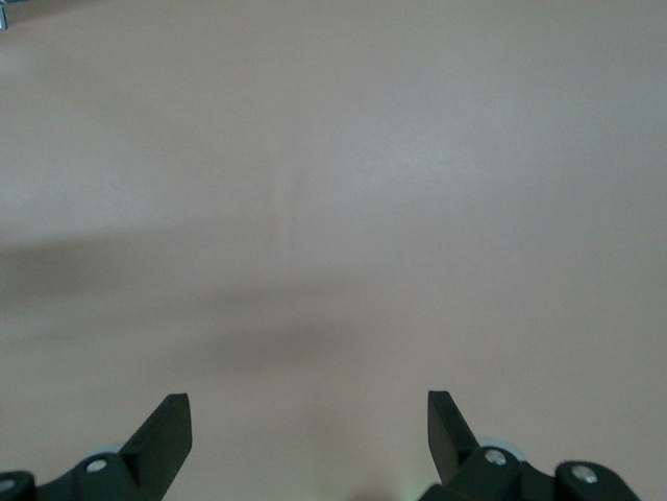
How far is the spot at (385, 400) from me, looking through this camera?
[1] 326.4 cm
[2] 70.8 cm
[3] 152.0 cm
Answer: [2] 70.8 cm
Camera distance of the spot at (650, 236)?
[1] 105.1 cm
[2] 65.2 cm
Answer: [2] 65.2 cm
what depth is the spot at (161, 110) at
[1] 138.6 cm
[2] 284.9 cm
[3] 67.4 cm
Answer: [3] 67.4 cm
